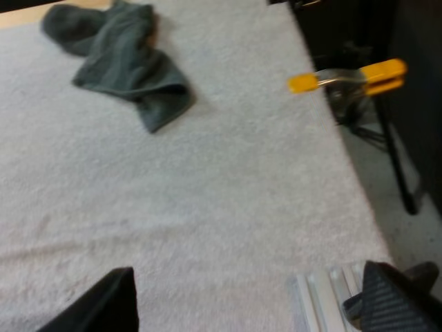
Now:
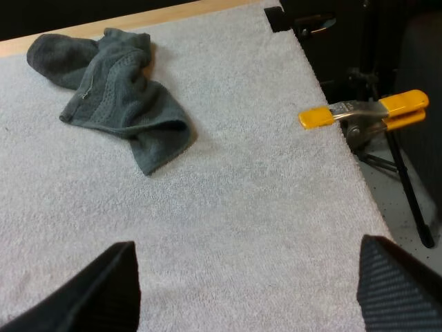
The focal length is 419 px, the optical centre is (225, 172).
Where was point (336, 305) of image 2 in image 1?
[309, 237]
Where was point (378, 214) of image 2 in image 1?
[350, 166]
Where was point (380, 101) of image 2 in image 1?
[360, 69]
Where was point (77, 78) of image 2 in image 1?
[87, 46]
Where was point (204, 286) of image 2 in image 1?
[199, 224]
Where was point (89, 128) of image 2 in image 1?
[99, 91]
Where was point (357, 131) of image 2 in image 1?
[340, 96]
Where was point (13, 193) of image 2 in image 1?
[33, 148]
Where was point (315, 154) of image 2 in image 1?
[300, 116]
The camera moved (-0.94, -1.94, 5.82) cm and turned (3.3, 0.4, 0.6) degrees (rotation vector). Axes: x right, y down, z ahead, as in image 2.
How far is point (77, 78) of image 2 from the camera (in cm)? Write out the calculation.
Same point in image 1: (87, 46)
Lens distortion: small
Without the rotation = (87, 46) rotated by (-3.3, -0.4, -0.6) degrees = (85, 73)
Parallax in x = 85 - 77 = 8 px, too small to triangulate
Depth by eye ≈ 55.1 cm
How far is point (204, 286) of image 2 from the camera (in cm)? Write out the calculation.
Same point in image 1: (199, 224)
Lens distortion: small
Without the rotation = (199, 224) rotated by (-3.3, -0.4, -0.6) degrees = (196, 249)
Parallax in y = 249 - 286 = -37 px
Pixels from centre = 249 - 172 = 77 px
Depth = (focal length × move down - pixels from centre × move ahead) / parallax = (419 × (-1.94) - 77 × 5.82) / (-37) = (-812.86 - 448.14) / (-37) = -1261 / (-37) = 34.1 cm
